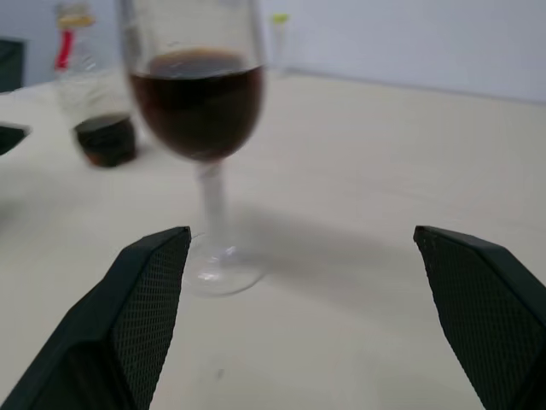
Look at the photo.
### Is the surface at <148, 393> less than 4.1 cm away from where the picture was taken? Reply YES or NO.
NO.

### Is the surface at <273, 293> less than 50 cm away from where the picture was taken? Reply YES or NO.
YES.

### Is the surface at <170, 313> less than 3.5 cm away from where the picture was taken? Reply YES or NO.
NO.

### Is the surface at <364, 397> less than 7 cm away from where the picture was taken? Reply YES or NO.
NO.

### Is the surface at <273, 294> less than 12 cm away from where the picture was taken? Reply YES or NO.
NO.

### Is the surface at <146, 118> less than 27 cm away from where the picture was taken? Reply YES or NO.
YES.

